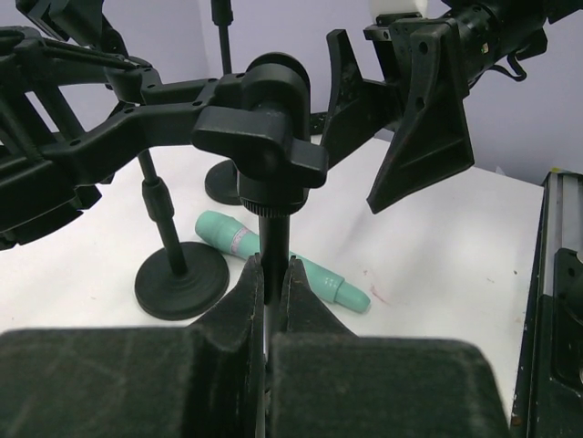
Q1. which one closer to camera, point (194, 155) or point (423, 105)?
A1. I'd say point (423, 105).

